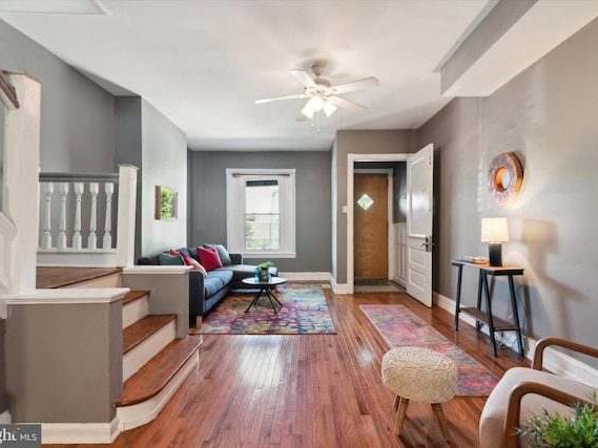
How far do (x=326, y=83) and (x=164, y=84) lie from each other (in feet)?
6.20

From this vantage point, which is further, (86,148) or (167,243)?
(167,243)

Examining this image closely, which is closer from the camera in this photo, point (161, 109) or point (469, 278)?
point (469, 278)

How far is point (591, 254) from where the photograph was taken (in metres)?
2.03

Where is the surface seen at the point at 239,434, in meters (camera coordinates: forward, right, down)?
(1.70, -0.34, 1.20)

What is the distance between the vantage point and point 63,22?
2.40 metres

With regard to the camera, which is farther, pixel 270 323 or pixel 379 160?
pixel 379 160

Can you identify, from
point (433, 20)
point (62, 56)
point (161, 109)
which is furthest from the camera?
point (161, 109)

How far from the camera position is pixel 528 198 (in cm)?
263

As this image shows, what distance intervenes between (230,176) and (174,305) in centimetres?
412

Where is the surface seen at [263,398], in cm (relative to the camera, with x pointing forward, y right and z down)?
(207, -24, 121)

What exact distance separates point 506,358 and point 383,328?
1.17 meters

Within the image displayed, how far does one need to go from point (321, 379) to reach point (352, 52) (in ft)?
9.31

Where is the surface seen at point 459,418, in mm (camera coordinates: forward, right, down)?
(1831, 1000, 1206)

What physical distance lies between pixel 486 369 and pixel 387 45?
9.44 feet

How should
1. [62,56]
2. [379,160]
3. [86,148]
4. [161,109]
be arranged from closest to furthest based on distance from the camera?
[62,56], [86,148], [161,109], [379,160]

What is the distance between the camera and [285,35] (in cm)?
249

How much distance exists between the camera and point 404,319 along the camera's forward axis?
3.72 meters

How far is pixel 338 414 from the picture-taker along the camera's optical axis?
1872 mm

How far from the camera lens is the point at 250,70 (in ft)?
10.1

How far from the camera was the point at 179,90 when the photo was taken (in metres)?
3.60

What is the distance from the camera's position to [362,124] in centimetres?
477

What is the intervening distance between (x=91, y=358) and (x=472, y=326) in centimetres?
361
